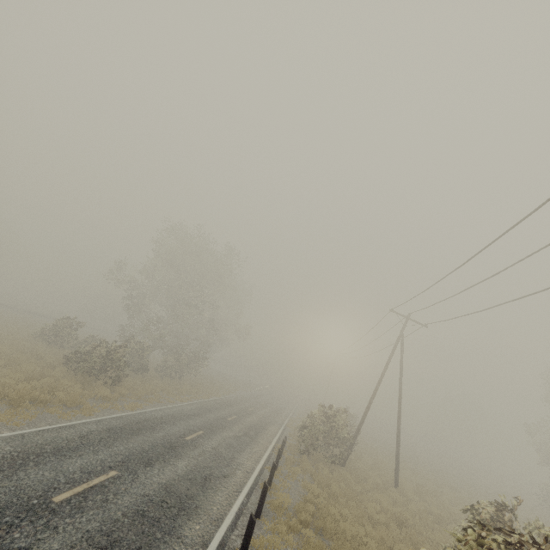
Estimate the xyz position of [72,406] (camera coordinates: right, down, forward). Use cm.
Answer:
(-949, 615, 1290)

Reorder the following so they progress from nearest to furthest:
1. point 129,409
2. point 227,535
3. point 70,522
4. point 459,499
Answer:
point 70,522 < point 227,535 < point 129,409 < point 459,499

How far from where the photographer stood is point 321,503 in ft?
40.0

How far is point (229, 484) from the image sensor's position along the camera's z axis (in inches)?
410

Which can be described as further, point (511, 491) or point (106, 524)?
point (511, 491)

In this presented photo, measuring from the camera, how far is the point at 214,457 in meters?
12.3

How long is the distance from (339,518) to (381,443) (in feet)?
106

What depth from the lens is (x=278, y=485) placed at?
12.4 metres

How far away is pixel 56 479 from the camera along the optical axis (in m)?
7.14

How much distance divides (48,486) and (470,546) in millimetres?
9254

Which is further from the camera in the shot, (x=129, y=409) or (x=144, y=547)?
(x=129, y=409)

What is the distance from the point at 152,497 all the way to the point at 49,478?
8.77 ft

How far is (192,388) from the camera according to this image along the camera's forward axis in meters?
27.8

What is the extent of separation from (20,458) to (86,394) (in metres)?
8.66

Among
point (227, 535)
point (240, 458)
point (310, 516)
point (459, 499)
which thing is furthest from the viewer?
point (459, 499)

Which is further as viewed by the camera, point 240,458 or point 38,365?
point 38,365

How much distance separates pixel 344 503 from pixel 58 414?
13195 mm

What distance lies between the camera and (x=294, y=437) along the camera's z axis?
75.3 ft

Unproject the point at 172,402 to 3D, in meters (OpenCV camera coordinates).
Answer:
(-7.56, 9.39, 20.23)

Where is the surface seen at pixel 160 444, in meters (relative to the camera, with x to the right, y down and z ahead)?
(-4.81, 7.12, 11.53)
